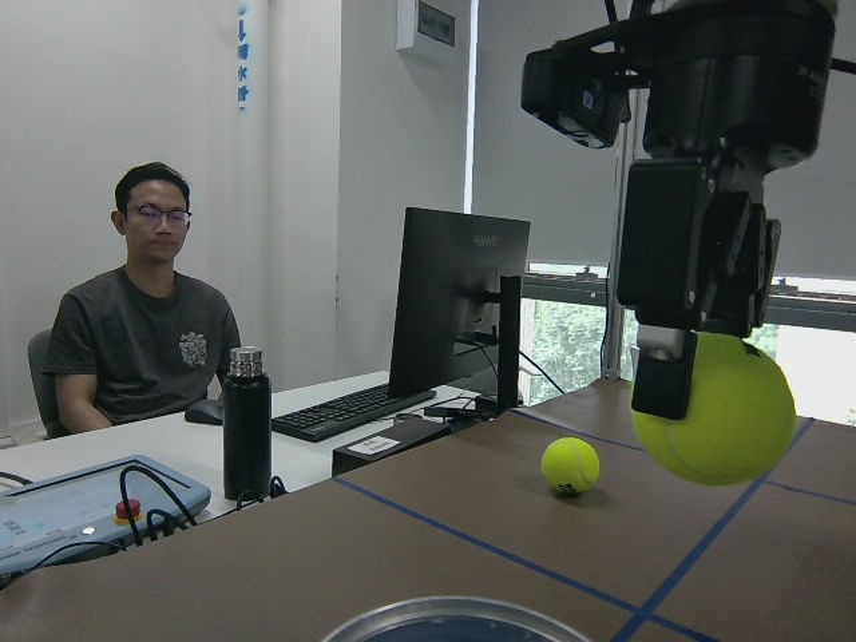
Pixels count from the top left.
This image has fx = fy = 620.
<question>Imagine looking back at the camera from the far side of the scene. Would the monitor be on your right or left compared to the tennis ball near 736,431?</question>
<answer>Right.</answer>
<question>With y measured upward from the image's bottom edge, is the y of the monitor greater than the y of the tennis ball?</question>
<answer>Yes.</answer>
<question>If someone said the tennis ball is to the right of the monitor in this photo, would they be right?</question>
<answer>Yes.</answer>
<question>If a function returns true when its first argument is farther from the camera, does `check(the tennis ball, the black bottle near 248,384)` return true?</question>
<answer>No.</answer>
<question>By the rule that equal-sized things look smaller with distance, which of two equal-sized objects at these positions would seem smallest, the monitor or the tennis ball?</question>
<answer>The monitor.</answer>
